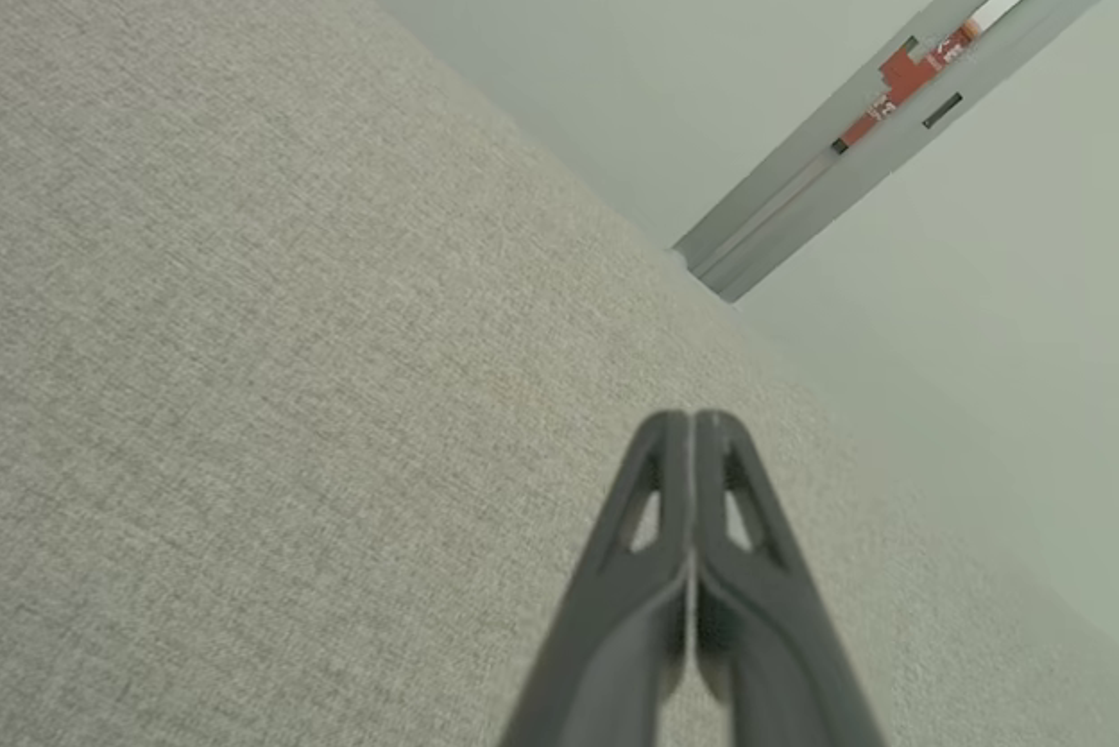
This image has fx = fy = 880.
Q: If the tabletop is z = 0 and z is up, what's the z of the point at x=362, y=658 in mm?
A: 0 millimetres
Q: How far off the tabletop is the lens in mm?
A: 179 millimetres
